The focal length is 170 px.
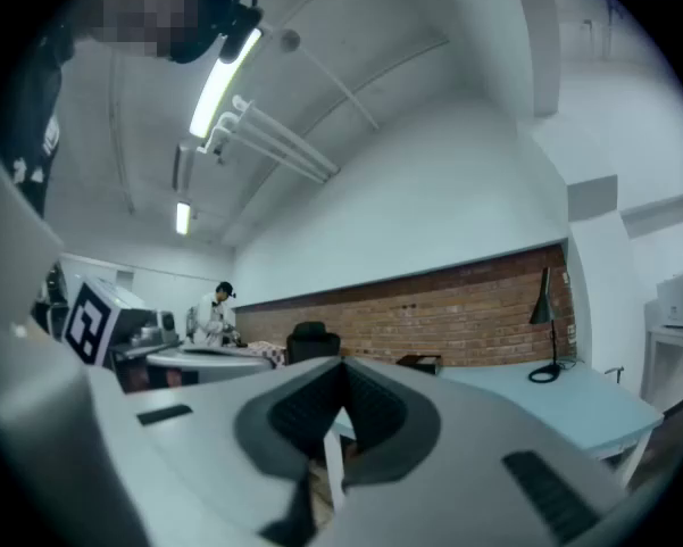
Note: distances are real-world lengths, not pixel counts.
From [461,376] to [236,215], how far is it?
3.848 metres

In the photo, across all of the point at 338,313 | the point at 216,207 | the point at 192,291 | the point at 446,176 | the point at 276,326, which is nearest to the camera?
the point at 446,176

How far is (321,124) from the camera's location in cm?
150.0

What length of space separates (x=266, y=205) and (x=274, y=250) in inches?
37.46

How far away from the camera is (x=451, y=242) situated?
92.1cm

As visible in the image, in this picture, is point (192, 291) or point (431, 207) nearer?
point (431, 207)

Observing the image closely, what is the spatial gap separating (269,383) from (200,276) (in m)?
4.709

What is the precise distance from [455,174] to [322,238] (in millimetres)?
1297

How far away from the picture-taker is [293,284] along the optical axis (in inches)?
76.70

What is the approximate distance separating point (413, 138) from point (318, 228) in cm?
126.5

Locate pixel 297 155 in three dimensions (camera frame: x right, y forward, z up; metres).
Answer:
(-0.483, 1.593, 1.272)

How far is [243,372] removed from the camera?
0.390ft

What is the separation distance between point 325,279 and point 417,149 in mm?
1400

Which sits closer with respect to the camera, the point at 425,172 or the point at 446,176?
the point at 446,176

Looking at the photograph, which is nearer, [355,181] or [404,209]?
[404,209]

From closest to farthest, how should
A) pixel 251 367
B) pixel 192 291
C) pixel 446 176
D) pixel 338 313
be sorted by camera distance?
pixel 251 367 < pixel 446 176 < pixel 338 313 < pixel 192 291

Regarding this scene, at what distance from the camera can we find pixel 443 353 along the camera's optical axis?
0.951 metres

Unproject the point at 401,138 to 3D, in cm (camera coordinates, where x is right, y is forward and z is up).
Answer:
(54.3, 126.2, 123.8)

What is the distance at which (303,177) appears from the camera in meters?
2.216

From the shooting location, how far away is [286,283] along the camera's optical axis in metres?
2.063

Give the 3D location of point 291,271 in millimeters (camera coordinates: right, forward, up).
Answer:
(-609, 2030, 27)

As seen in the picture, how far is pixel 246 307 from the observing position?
3366 mm

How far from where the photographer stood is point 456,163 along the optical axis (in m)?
0.931
